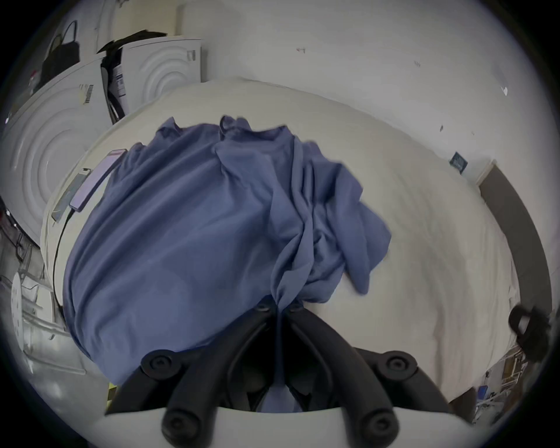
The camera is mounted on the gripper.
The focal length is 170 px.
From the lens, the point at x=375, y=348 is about 4.8 in away.
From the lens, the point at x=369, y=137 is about 14.3 in away.
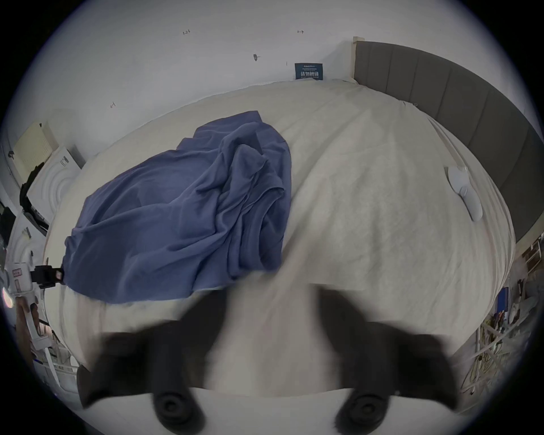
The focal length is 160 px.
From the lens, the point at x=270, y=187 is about 8.4 in away.
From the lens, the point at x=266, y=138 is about 12.9 in away.
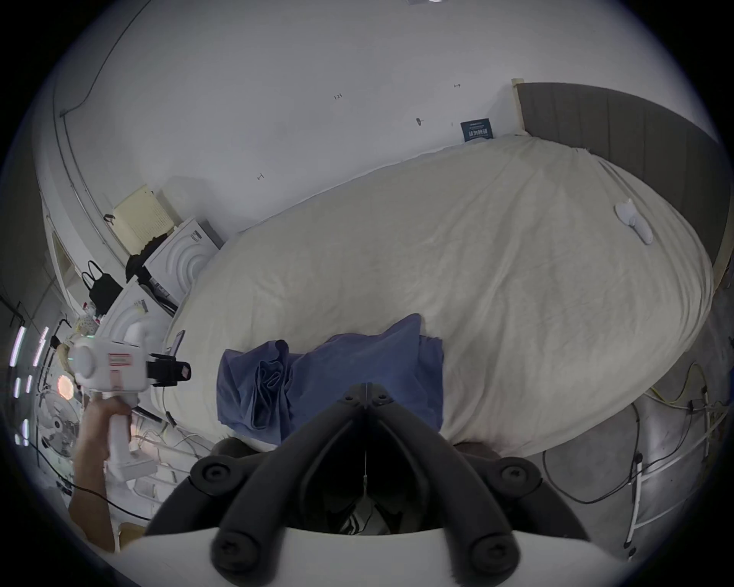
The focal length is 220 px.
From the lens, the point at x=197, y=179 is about 43.1 in away.
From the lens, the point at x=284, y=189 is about 47.5 in away.
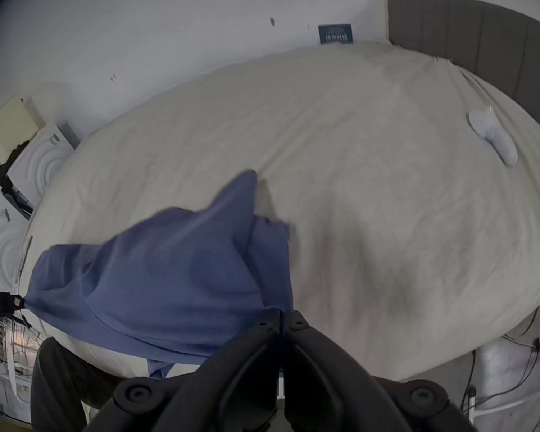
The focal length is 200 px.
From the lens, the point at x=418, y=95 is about 11.1 in away.
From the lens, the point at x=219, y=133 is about 13.4 in away.
